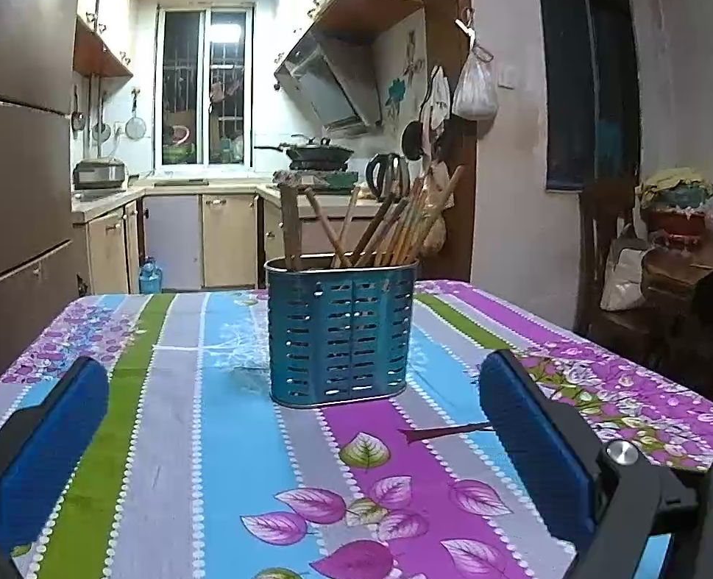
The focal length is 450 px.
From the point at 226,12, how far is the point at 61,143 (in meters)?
2.80

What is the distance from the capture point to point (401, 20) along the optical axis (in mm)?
1870

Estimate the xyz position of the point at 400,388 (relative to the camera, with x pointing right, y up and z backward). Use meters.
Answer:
(0.049, -0.106, -0.477)

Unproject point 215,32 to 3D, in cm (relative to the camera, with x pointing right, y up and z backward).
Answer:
(-108.3, 204.2, -306.1)

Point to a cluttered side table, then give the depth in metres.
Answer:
(681,268), 0.967 metres

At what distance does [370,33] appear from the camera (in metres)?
2.10

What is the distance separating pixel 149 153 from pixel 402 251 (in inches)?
126.44

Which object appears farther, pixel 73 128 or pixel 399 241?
pixel 73 128

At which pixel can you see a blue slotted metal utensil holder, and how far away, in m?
[341, 334], 0.431 m

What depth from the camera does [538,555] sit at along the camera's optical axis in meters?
0.25

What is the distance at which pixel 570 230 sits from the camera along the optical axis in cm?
176.7

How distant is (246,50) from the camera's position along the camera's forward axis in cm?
318.7

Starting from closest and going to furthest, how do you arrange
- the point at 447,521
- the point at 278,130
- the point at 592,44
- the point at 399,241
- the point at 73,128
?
the point at 447,521 → the point at 399,241 → the point at 592,44 → the point at 73,128 → the point at 278,130

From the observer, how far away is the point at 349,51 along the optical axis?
213.5cm

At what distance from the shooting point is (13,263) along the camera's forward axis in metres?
0.73

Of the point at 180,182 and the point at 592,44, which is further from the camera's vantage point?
the point at 180,182

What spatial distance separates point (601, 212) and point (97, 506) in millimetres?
2037

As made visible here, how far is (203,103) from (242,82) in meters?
0.36

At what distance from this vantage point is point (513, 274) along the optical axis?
5.591 ft

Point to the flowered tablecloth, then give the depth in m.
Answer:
[175, 485], 0.306 m
